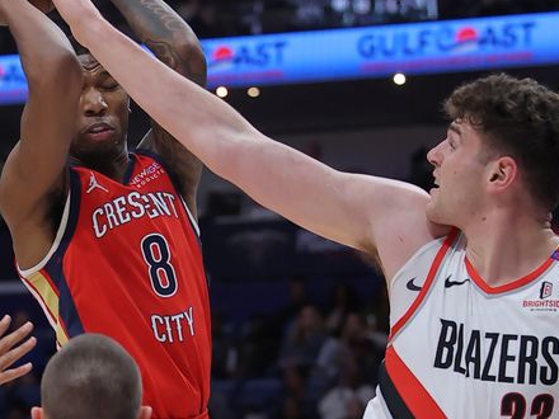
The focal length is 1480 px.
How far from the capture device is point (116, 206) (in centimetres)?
483

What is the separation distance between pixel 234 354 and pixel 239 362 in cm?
24

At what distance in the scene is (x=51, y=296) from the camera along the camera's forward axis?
15.8ft

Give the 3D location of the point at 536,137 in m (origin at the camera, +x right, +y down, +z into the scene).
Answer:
(0.63, -0.17, 3.62)

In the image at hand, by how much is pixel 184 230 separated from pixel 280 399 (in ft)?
34.4

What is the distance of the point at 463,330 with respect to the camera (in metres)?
3.59

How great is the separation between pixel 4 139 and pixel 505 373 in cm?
1919

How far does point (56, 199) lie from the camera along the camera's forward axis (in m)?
4.73

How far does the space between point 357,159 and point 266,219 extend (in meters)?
3.72

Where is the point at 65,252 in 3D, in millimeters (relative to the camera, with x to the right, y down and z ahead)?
(-688, 137, 4745)

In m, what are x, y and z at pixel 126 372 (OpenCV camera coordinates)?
(-0.31, 0.33, 3.02)

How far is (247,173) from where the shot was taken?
3.73m

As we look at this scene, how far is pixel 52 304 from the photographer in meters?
4.84

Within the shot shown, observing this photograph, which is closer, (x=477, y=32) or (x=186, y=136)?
(x=186, y=136)

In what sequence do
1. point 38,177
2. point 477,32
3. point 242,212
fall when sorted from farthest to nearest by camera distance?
point 242,212 → point 477,32 → point 38,177

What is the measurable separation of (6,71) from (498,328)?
1391 cm

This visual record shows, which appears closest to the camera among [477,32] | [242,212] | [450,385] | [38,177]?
[450,385]

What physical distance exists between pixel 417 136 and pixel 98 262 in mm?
16277

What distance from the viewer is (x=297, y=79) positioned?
16241mm

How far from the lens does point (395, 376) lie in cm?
366

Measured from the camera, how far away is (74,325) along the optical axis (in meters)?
4.72

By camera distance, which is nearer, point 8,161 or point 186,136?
point 186,136

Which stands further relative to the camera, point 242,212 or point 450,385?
point 242,212
